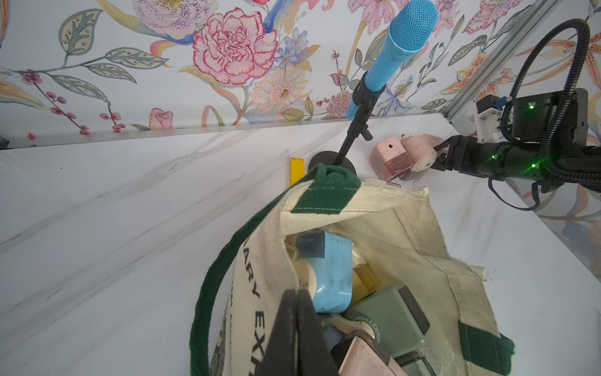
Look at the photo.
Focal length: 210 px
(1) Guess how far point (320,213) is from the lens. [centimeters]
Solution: roughly 17.9 centimetres
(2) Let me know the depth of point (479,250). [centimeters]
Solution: roughly 44.8 centimetres
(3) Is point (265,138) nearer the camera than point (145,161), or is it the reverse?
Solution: point (145,161)
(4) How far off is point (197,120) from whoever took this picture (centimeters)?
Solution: roughly 48.3 centimetres
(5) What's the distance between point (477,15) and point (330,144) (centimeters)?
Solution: roughly 45.7 centimetres
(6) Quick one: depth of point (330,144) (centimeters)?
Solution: roughly 52.9 centimetres
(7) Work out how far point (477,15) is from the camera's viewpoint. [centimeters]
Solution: roughly 50.8 centimetres
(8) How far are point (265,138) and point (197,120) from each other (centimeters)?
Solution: roughly 15.7 centimetres
